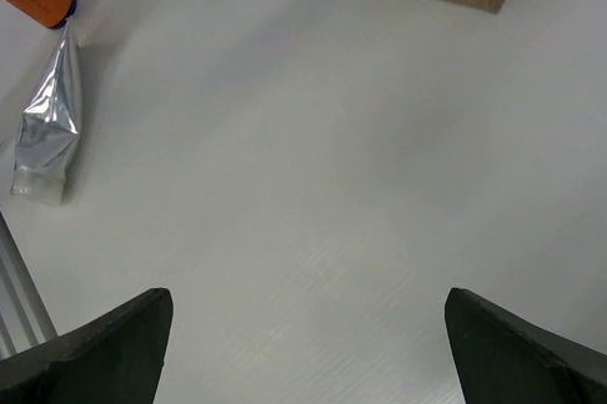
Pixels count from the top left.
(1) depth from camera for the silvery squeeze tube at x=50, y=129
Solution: The depth is 50.6 centimetres.
